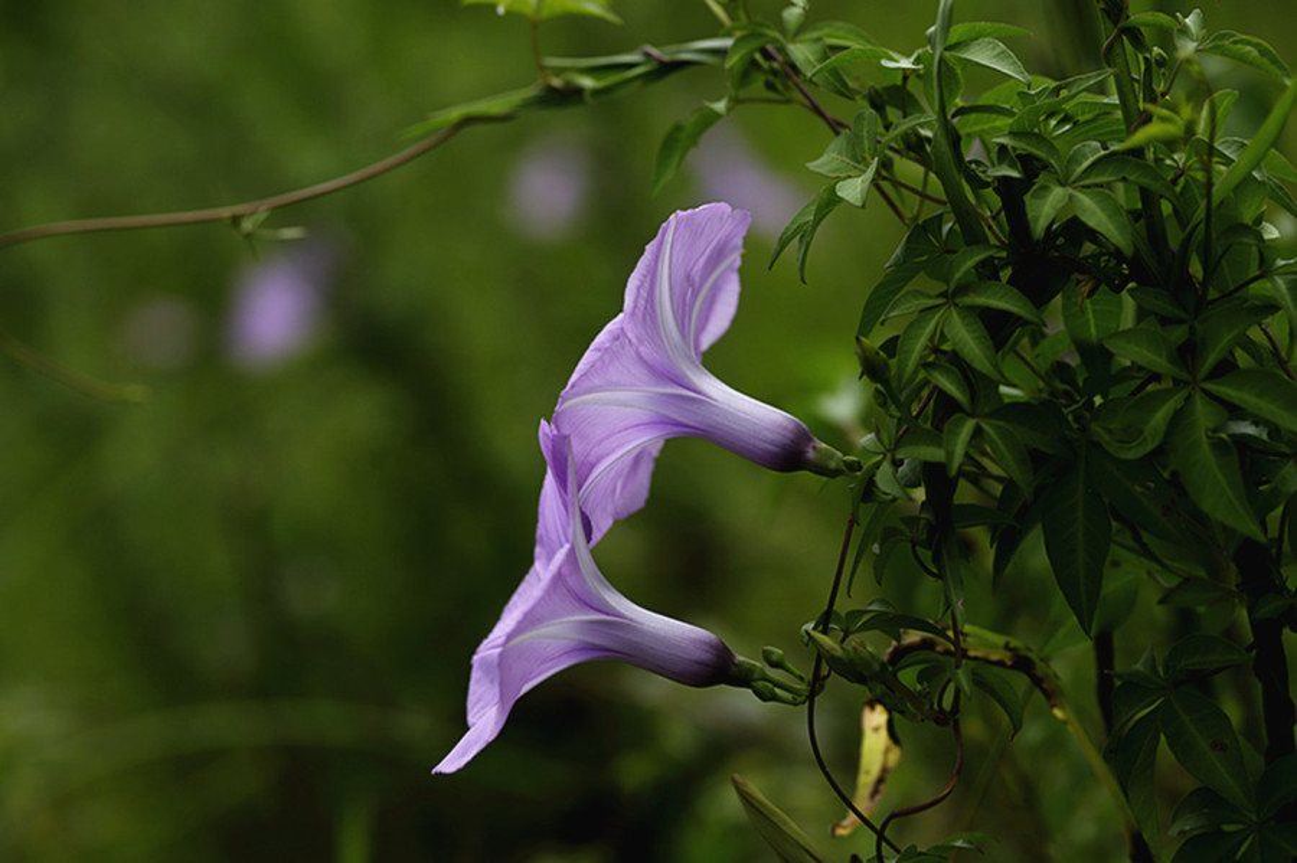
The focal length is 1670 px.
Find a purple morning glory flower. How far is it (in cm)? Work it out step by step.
Position in the image: (574, 620)
Endpoints: (441, 772), (605, 579)
Span in pixels = sqrt((605 - 441)^2 + (772 - 579)^2) = 253 px
Actual span: about 4.4 cm
Distance = focal length * actual span / span in pixels = 1670 * 4.4 / 253 = 29.0 cm
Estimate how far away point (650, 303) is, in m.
0.298
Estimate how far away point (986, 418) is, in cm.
25.3
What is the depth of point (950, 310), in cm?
25.4
